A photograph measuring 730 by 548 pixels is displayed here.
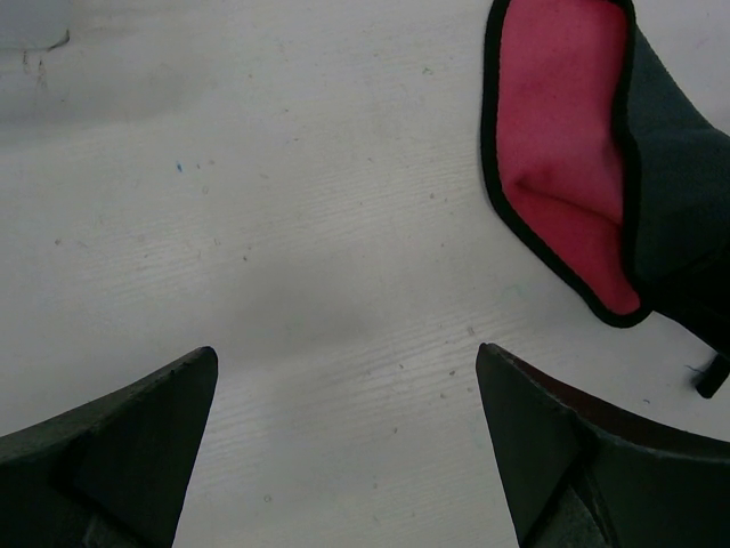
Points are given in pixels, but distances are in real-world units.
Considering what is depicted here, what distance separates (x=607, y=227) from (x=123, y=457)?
0.965ft

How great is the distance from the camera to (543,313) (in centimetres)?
28.8

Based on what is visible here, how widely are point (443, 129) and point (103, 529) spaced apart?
0.255 meters

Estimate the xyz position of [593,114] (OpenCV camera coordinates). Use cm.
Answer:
(14.5, -10.6, 28.8)

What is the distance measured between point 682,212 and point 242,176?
0.274m

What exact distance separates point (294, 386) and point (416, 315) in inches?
3.35

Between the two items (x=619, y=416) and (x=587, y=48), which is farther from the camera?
(x=587, y=48)

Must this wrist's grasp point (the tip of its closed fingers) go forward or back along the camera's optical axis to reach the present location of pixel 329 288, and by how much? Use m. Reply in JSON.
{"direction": "forward", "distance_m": 0.118}

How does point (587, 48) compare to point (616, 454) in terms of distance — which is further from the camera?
point (587, 48)

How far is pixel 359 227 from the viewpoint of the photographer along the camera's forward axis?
0.880ft

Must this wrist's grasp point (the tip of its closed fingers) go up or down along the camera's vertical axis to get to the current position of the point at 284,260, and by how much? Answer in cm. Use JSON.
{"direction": "up", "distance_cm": 3.4}

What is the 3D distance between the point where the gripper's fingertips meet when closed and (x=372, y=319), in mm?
123

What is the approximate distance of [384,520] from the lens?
0.275m

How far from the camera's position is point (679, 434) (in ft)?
0.253

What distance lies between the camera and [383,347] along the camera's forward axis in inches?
10.72

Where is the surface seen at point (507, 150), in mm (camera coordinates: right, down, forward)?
(85, -81, 280)

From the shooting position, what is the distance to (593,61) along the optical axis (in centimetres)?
28.7

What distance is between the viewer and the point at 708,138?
0.280 meters

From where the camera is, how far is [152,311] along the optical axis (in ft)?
0.826

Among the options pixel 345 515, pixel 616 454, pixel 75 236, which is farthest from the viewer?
pixel 345 515

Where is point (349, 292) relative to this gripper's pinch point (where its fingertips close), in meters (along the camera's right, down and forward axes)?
(-0.006, -0.015, 0.120)

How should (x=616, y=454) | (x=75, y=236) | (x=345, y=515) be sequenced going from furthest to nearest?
1. (x=345, y=515)
2. (x=75, y=236)
3. (x=616, y=454)

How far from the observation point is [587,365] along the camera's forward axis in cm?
29.3

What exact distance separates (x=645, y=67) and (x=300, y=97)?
226 millimetres

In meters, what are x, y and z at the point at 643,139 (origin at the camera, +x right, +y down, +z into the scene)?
(0.175, -0.089, 0.284)

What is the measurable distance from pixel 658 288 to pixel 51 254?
1.204 ft
